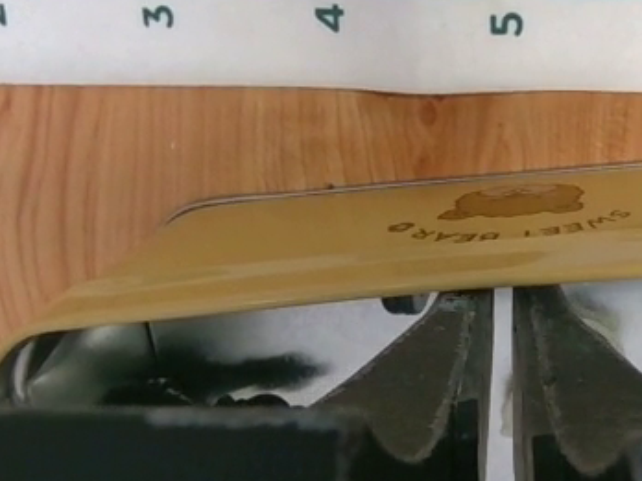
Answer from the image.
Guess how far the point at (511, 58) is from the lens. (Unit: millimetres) 154 mm.
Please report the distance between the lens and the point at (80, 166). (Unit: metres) 0.195 m.
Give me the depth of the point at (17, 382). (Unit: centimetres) 18.1 cm.
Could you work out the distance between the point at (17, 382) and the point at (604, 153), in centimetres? 12.8 cm.
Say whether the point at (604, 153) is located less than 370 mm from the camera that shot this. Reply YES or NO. YES.
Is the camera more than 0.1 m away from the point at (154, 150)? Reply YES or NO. YES.
